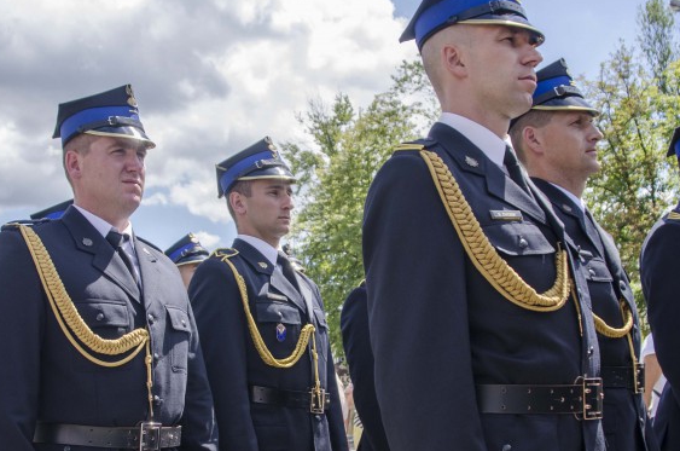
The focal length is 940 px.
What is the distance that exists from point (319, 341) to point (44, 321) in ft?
6.21

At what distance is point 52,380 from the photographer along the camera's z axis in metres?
3.19

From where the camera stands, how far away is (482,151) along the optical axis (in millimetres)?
2830

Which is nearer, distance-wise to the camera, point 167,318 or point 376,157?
point 167,318

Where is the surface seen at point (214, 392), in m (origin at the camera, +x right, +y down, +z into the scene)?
(-0.58, 0.77, 4.27)

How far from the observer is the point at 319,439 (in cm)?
454

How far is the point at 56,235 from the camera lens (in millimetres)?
3456

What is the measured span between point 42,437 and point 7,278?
0.57m

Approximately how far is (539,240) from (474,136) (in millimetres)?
372

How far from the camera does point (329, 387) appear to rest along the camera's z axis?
4.91m

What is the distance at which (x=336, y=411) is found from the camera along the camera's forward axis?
194 inches

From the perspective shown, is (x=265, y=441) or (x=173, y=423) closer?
(x=173, y=423)

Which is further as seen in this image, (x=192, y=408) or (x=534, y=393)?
(x=192, y=408)

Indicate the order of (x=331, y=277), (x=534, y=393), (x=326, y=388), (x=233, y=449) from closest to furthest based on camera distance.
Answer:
(x=534, y=393), (x=233, y=449), (x=326, y=388), (x=331, y=277)

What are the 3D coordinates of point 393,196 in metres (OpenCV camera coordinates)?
(0.15, -0.08, 2.63)

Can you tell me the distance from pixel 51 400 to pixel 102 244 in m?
0.64

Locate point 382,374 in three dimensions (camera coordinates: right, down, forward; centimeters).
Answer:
(11, 40, 250)

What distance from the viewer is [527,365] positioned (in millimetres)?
2511

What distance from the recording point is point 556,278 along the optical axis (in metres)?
2.68

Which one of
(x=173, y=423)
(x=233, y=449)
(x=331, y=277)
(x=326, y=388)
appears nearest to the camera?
(x=173, y=423)

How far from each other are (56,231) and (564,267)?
1870 millimetres

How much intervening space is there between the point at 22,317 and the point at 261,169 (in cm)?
208

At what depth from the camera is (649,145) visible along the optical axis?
2965cm
